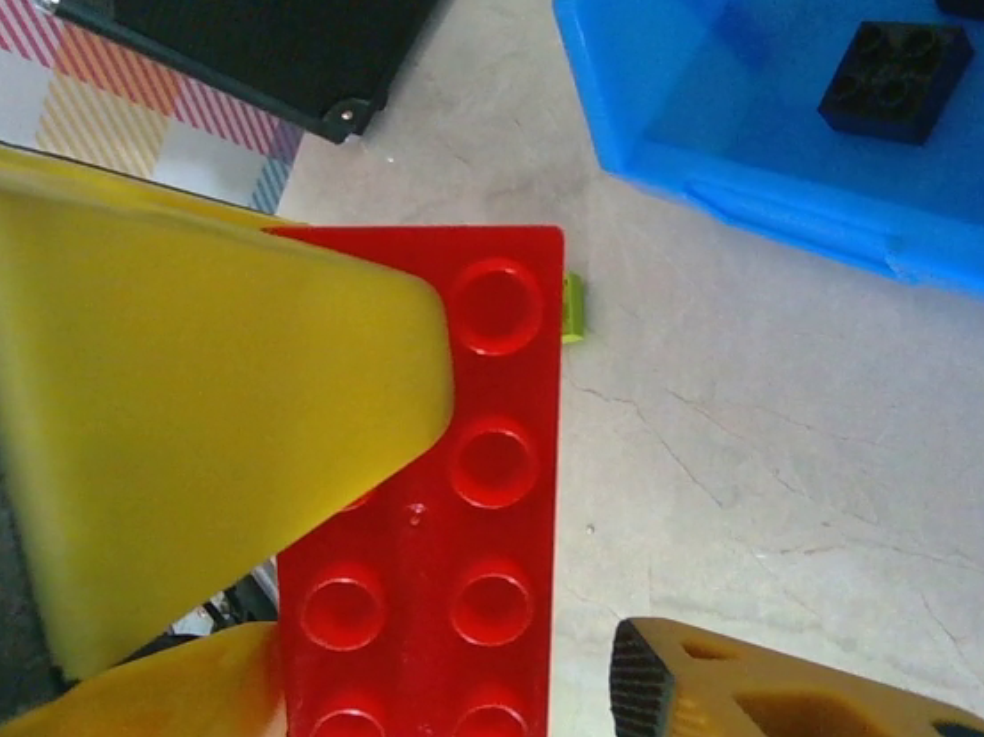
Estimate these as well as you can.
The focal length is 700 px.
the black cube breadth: 36mm
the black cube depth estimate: 229mm
